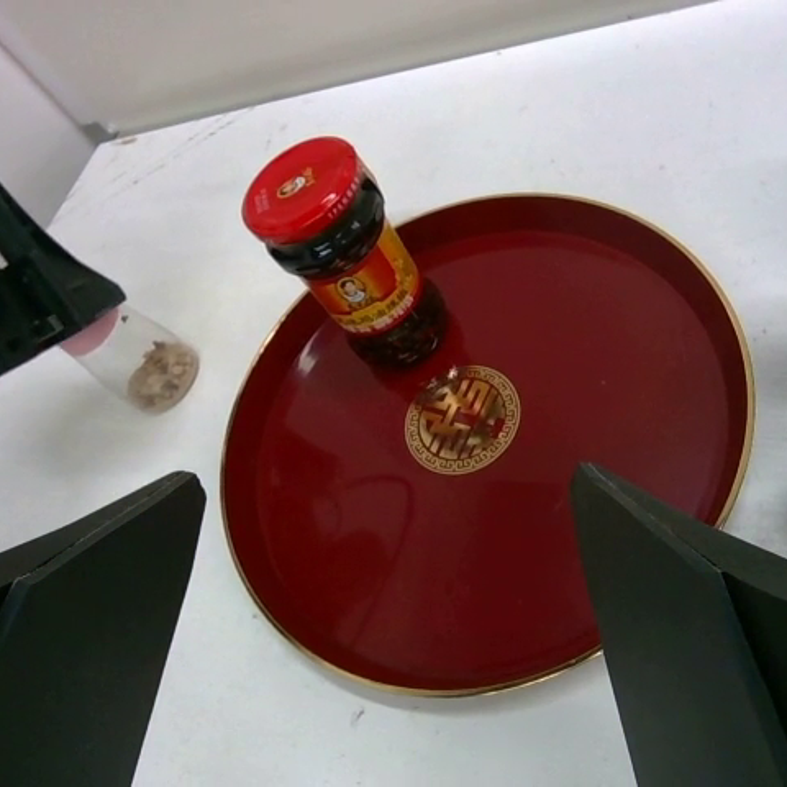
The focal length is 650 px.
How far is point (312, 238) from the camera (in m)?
0.31
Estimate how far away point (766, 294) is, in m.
0.34
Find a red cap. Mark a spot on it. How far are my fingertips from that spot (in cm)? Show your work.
Where the fingertips would meet: pixel (384, 483), depth ≈ 14.9 cm
Red cap: pixel (307, 187), depth ≈ 31.1 cm
Ahead = object depth - fingertip depth = 31.1 - 14.9 = 16.2 cm
Right of the fingertips ≈ -4.3 cm
Down from the fingertips ≈ -12.1 cm
Distance = √(ahead² + right² + down²) = √(16.2² + (-4.3)² + (-12.1)²) = 20.7 cm
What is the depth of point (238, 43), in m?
0.65
